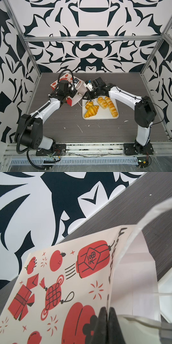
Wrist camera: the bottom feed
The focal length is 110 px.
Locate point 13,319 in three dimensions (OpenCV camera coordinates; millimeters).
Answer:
(-115, 94, 208)

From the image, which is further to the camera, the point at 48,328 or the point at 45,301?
the point at 45,301

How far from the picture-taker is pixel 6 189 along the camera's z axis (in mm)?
318

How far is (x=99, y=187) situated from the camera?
0.405 metres

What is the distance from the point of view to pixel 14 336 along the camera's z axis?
0.621 feet

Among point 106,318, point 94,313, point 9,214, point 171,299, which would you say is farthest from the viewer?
point 9,214

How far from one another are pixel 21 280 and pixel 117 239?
0.221m

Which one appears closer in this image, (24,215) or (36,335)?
(36,335)

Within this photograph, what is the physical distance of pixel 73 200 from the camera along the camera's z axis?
39.7cm

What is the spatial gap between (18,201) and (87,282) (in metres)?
0.336

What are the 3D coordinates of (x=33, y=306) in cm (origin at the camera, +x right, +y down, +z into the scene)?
(-8.0, 7.1, 19.2)

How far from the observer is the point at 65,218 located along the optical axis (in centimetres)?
42.5

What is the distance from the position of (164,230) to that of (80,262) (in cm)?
26.7

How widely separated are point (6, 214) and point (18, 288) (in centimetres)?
22.4

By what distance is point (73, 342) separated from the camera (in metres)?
0.115

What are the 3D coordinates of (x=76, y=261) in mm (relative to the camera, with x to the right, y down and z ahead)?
(-13, 5, 165)

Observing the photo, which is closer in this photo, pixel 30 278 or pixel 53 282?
pixel 53 282

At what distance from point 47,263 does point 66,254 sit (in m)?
0.046

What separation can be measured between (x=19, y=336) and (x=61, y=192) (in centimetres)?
36.0

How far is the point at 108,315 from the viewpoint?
8.3 cm

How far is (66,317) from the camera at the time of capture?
0.436 feet

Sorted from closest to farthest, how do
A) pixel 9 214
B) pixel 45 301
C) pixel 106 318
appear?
pixel 106 318 < pixel 45 301 < pixel 9 214

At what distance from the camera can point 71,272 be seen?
16.3 cm
